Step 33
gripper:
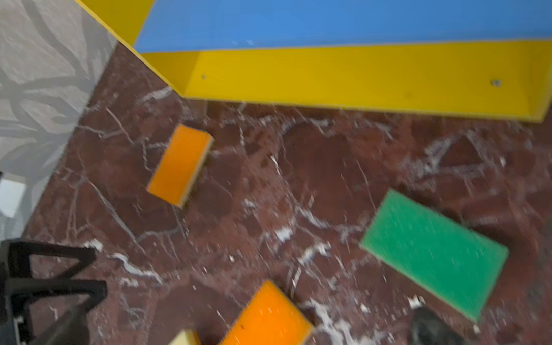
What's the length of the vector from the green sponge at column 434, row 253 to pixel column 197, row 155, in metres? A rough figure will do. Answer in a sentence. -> Taking depth into account, the green sponge at column 434, row 253 and pixel column 197, row 155 are 0.34 m apart.
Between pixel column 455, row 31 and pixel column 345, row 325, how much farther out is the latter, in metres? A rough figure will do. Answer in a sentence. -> Measured from the camera, pixel column 345, row 325 sits behind pixel column 455, row 31 by 0.10 m.
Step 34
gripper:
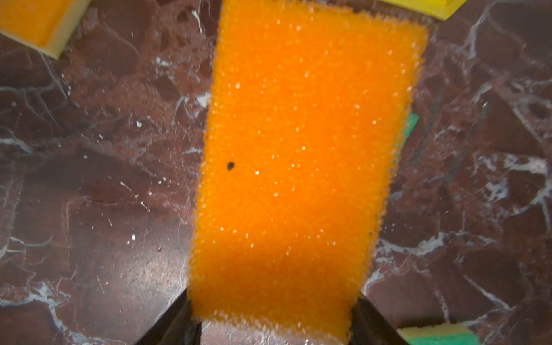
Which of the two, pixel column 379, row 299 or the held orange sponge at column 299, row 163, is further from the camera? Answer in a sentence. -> Of the two, pixel column 379, row 299 and the held orange sponge at column 299, row 163, the farther is pixel column 379, row 299.
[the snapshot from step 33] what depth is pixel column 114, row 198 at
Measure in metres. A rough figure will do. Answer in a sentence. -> The range from the camera to pixel column 114, row 198 is 0.59 m.
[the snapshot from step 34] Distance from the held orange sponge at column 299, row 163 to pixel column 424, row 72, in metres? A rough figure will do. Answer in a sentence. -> Measured point to point, pixel column 424, row 72 and the held orange sponge at column 299, row 163 are 0.26 m apart.
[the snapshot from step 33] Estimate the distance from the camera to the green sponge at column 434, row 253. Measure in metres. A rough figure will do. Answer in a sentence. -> The photo places the green sponge at column 434, row 253 at a depth of 0.37 m.
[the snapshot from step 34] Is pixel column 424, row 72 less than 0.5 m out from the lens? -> Yep
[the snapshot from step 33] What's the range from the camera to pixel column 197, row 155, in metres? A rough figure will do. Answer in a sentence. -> Judging by eye, pixel column 197, row 155 is 0.53 m from the camera.
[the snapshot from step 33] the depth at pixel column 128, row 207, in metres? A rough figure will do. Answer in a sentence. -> The estimated depth of pixel column 128, row 207 from the camera is 0.57 m.
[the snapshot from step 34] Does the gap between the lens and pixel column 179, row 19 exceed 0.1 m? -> Yep
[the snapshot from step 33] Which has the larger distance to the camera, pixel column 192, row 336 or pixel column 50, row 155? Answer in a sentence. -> From the camera's viewpoint, the farther of pixel column 192, row 336 and pixel column 50, row 155 is pixel column 50, row 155.
